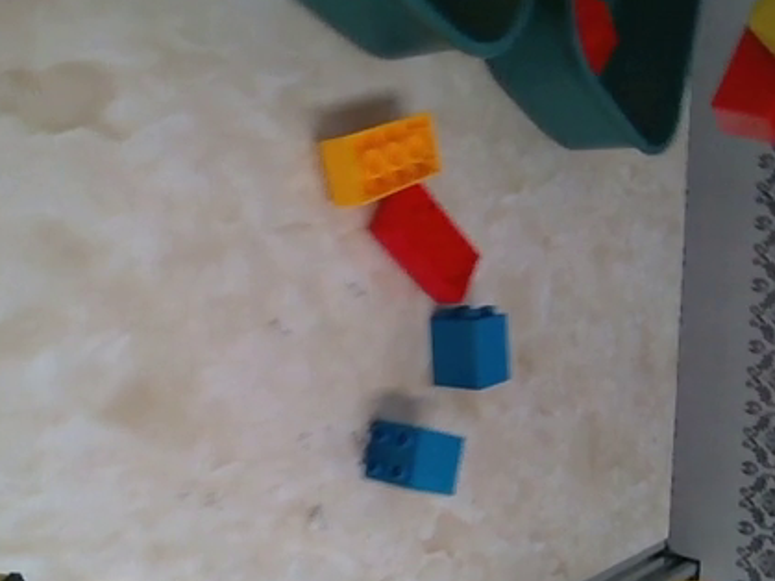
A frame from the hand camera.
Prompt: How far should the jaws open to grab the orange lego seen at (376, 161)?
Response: 3 centimeters.

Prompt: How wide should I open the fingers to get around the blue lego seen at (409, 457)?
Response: 3 centimeters.

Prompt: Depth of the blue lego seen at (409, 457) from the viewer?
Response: 36 centimeters.

